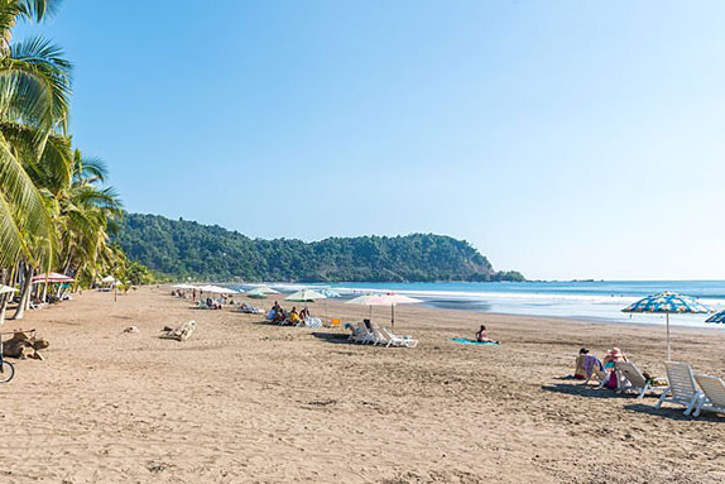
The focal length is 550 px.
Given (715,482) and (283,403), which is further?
(283,403)

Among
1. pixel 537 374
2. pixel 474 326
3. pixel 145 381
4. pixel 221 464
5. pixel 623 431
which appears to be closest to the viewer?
pixel 221 464

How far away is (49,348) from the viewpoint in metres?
13.5

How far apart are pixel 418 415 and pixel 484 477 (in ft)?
8.44

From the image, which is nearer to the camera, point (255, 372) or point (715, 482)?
point (715, 482)

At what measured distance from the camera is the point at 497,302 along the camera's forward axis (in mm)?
60594

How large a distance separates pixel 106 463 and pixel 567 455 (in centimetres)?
494

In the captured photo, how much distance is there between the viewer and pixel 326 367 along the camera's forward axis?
40.6ft

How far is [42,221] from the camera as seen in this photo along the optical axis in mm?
9159

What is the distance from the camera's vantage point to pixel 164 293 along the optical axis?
6235 cm

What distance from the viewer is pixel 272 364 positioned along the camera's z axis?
12.4 m

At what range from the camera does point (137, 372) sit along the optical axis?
10.5m

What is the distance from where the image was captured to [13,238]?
843 centimetres

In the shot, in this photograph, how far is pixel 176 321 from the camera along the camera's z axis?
79.9ft

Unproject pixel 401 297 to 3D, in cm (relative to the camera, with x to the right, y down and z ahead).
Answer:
(130, 197, 1941)

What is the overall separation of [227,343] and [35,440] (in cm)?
1088

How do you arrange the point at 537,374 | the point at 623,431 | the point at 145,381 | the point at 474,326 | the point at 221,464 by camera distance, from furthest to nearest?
the point at 474,326 → the point at 537,374 → the point at 145,381 → the point at 623,431 → the point at 221,464

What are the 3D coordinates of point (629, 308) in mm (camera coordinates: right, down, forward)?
(5185, 1336, 11339)

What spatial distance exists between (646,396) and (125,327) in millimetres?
16738

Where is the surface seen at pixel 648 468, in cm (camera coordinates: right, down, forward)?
(298, 238, 602)

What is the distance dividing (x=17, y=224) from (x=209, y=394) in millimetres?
4655

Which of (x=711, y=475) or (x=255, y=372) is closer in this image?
(x=711, y=475)

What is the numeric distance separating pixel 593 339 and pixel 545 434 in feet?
54.8
